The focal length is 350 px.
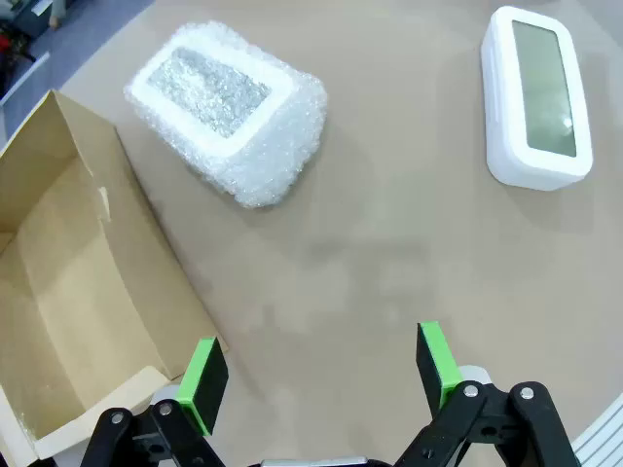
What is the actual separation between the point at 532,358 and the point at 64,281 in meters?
0.415

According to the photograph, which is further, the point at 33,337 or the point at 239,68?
the point at 33,337

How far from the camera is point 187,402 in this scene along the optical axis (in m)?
0.097

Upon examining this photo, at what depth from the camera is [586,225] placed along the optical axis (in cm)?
22.1

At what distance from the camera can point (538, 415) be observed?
0.073 metres

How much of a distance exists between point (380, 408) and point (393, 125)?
208mm

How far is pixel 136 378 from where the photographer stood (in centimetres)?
17.1

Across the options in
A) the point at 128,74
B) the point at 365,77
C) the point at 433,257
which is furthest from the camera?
the point at 128,74

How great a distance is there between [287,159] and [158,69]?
5.02 inches

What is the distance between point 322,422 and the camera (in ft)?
0.782

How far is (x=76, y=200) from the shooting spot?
0.289 m

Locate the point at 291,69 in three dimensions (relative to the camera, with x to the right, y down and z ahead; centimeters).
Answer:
(-1.5, -10.7, 20.5)

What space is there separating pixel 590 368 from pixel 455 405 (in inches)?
9.01

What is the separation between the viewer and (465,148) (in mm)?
242

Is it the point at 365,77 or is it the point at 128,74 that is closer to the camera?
the point at 365,77

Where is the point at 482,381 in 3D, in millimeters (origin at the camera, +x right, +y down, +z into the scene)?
(52, 44, 95)

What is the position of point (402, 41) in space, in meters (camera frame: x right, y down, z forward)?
(0.073, -0.165, 0.258)

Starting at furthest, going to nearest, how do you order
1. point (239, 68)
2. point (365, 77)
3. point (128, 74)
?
point (128, 74) → point (365, 77) → point (239, 68)

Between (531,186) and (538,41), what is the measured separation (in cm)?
11.2

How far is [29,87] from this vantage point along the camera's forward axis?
5.354 feet

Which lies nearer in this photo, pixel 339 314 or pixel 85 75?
pixel 339 314

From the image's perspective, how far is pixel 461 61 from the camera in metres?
0.249

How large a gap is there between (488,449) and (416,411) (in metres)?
0.072
